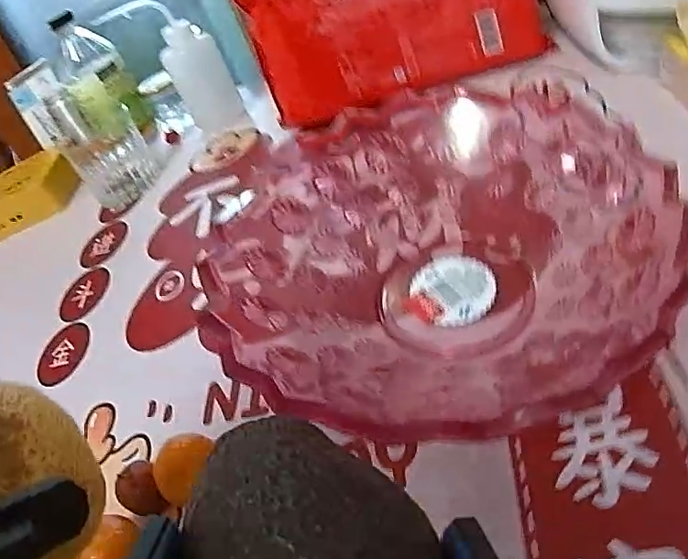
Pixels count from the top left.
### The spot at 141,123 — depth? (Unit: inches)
25.0 inches.

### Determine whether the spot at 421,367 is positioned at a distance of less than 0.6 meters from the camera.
Yes.

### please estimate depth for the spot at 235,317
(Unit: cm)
29.3 centimeters.

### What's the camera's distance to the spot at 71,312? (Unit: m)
0.454 meters.

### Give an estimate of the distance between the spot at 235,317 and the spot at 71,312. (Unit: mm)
243 millimeters.

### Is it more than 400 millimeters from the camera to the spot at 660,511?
No.

